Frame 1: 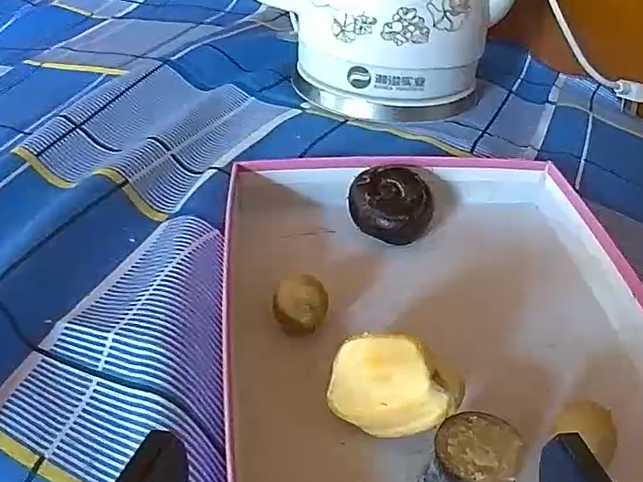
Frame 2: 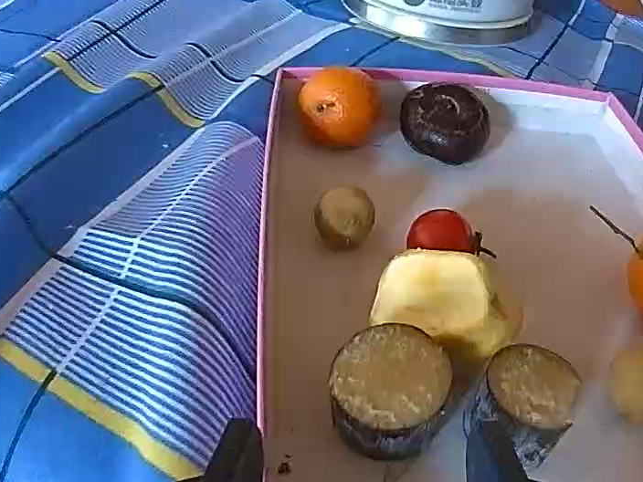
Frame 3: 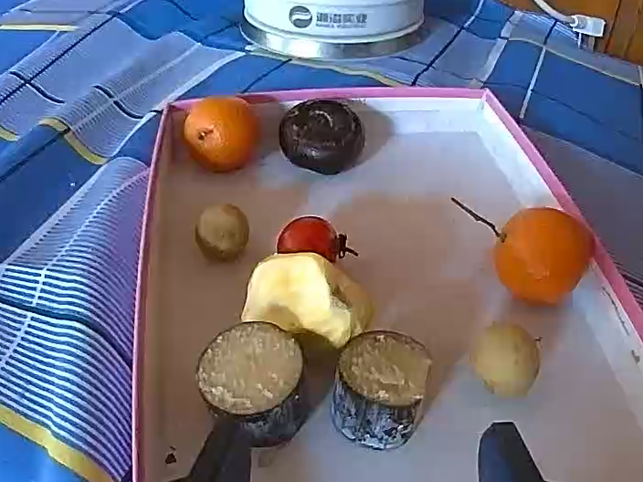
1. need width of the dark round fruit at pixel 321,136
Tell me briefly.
About 4.5 centimetres, judging by the image.
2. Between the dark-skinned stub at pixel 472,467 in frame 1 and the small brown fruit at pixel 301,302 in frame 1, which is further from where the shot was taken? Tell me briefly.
The small brown fruit is farther.
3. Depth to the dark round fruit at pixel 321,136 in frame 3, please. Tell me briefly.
It's 27.9 centimetres away.
